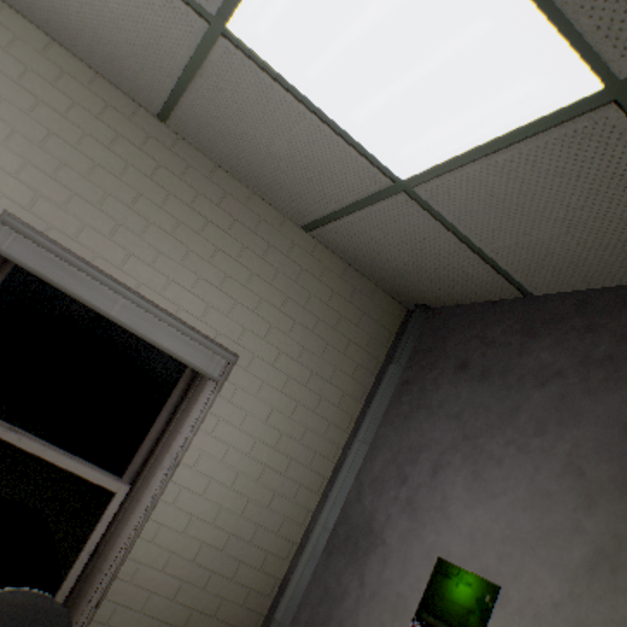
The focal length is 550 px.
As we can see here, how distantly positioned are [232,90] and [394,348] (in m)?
1.86

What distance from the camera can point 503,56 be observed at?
5.37ft

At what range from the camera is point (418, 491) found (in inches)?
104

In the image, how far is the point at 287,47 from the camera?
2.02 meters

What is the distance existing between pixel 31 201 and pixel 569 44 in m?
2.37

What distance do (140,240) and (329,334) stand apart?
4.01ft

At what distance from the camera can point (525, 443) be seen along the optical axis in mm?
2305

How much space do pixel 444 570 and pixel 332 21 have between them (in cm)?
212

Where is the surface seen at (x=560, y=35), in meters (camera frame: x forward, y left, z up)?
(1.51, -0.68, 0.77)

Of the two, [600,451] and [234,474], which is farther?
[234,474]

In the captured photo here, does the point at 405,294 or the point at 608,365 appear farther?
the point at 405,294

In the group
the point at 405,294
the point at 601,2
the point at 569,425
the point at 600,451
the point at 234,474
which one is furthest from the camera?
the point at 405,294

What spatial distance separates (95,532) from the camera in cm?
279

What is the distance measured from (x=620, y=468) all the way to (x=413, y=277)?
1541 mm

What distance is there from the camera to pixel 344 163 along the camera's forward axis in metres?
2.50

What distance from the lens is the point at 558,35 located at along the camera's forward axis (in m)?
1.51

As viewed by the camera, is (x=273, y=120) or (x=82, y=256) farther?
(x=82, y=256)

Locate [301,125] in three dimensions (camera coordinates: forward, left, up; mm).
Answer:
(2396, 52, 826)

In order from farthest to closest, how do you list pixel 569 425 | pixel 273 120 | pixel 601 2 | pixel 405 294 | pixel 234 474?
pixel 405 294 > pixel 234 474 > pixel 273 120 > pixel 569 425 > pixel 601 2

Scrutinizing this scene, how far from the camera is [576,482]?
203cm

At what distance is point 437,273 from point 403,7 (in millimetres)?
1594

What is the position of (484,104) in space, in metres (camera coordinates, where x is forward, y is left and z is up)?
(1.83, -0.57, 0.70)

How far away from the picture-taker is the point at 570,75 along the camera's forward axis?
159cm
